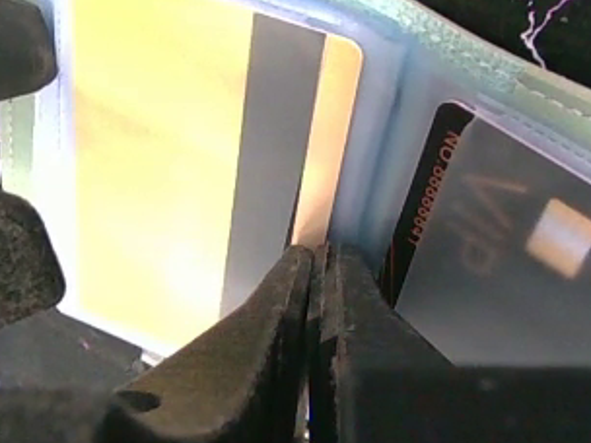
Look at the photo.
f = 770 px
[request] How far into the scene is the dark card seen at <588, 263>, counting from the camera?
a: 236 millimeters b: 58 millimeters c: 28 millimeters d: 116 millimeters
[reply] d
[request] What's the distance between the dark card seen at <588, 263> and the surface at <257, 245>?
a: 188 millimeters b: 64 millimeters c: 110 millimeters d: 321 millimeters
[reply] b
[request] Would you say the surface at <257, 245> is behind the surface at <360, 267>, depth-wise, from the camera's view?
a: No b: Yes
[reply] b
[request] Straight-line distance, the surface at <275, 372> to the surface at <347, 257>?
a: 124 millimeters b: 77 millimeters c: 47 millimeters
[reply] c
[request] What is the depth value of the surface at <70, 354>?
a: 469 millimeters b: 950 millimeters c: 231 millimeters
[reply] c
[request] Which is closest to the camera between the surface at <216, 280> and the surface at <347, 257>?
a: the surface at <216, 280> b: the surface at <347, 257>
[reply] b
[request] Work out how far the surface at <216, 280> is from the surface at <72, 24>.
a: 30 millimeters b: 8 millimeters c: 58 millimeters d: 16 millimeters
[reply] c
